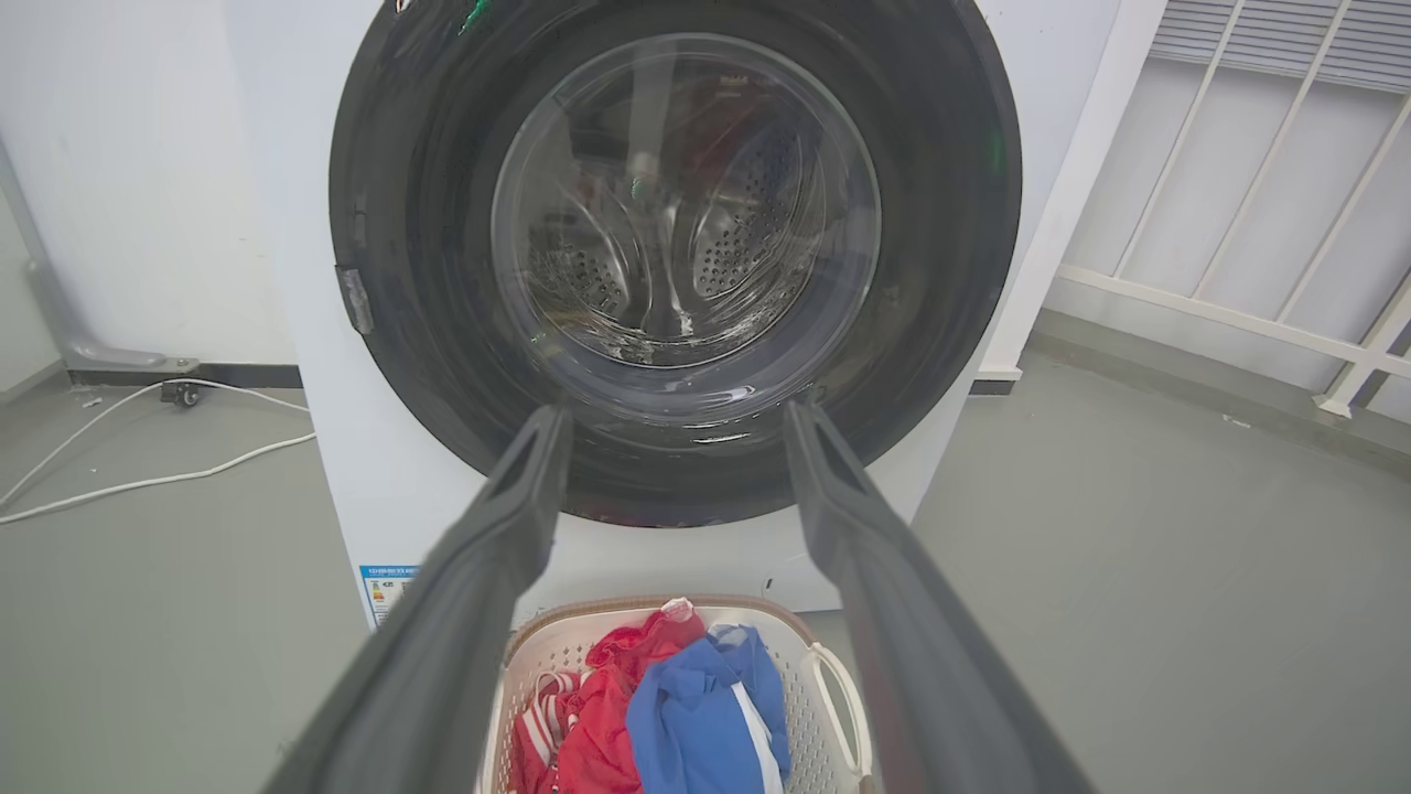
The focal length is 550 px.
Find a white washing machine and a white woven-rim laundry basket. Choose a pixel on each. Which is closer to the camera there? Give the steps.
White washing machine: at (644, 213), depth: about 44.9 cm
White woven-rim laundry basket: at (556, 637), depth: about 52.1 cm
Compare the depths: 44.9 < 52.1
Answer: white washing machine
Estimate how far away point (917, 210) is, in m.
0.41
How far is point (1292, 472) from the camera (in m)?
1.17
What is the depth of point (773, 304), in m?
0.51
